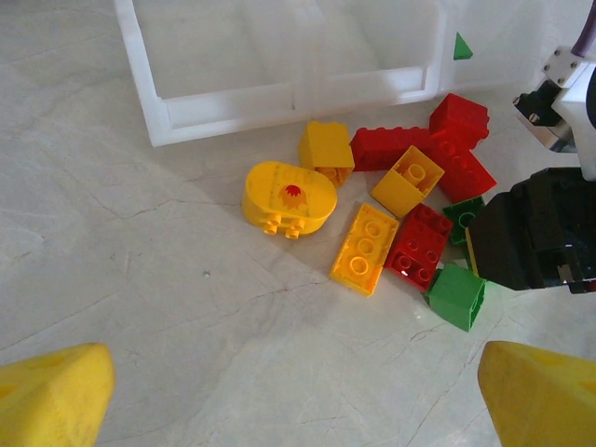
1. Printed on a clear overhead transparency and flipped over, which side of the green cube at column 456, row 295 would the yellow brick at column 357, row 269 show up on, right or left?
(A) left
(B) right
(B)
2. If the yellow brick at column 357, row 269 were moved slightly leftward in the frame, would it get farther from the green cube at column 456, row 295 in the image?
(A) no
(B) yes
(B)
